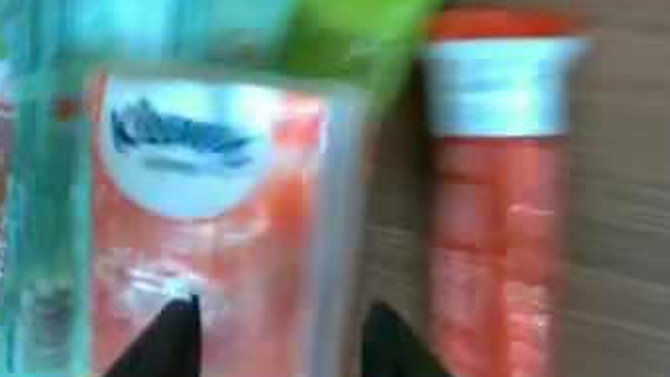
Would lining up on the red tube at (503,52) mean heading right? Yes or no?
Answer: yes
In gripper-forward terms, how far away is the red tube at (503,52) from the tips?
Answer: 74 mm
